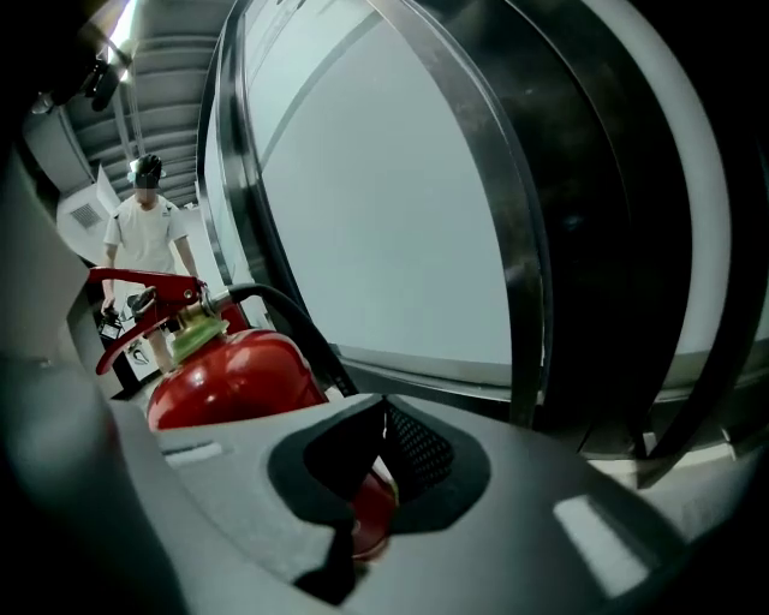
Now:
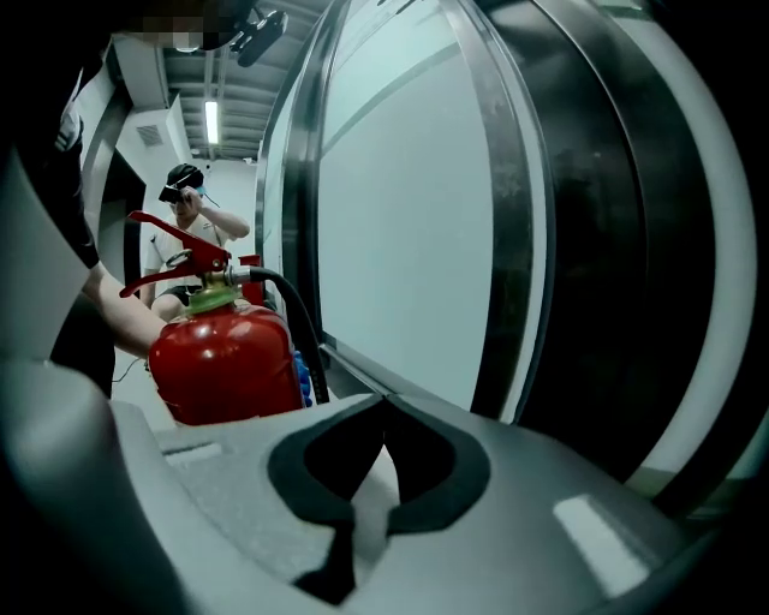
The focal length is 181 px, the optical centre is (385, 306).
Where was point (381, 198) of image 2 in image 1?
[337, 188]
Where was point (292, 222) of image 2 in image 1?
[254, 250]
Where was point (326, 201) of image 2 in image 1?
[281, 214]
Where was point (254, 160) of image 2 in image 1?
[195, 203]
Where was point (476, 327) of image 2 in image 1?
[479, 279]
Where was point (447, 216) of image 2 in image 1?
[412, 181]
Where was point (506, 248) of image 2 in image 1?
[495, 179]
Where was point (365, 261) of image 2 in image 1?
[342, 257]
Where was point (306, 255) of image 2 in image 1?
[280, 275]
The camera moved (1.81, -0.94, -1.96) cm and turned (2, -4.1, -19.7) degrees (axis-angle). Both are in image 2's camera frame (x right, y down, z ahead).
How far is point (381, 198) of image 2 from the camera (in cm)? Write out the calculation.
In image 1: (337, 188)
Lens distortion: too large to triangulate
Estimated depth ≈ 33.3 cm
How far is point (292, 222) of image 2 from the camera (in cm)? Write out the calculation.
In image 1: (254, 250)
Lens distortion: too large to triangulate
Estimated depth ≈ 62.4 cm
